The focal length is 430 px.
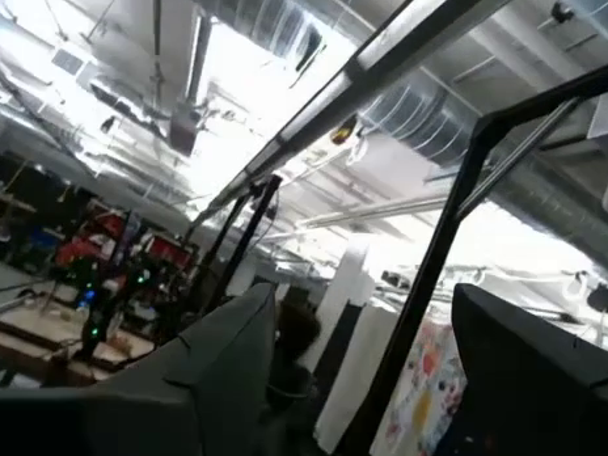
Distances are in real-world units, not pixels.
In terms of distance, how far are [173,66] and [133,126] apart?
1.327m

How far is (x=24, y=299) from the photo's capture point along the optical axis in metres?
2.075

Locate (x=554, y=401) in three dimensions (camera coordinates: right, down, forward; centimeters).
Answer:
(4.0, 2.7, 6.4)

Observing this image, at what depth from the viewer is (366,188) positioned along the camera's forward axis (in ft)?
15.998

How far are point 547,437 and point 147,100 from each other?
18.506 ft

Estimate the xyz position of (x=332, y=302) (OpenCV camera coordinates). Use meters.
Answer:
(0.338, 0.870, 4.979)

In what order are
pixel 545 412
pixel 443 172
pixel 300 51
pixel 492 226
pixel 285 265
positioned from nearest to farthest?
1. pixel 545 412
2. pixel 300 51
3. pixel 443 172
4. pixel 492 226
5. pixel 285 265

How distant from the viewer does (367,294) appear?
4.891 metres

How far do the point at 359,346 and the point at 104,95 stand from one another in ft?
13.019

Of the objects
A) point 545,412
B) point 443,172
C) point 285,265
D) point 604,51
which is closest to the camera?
point 545,412

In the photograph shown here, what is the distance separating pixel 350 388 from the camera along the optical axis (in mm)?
3597

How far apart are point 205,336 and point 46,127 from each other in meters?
6.064

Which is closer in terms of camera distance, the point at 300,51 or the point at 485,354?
the point at 485,354

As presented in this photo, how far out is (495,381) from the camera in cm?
8.2

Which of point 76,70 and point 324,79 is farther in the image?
point 76,70

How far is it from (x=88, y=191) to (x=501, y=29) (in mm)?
4972

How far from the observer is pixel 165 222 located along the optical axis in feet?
17.977

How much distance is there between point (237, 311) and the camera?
3.39 inches

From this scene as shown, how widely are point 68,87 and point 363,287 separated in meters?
4.131

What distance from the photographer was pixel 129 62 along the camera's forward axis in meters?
4.614

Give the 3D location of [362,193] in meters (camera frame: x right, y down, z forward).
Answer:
(0.700, -0.412, 5.032)

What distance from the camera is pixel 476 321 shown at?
3.50 inches

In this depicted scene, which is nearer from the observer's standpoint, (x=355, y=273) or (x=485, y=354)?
(x=485, y=354)
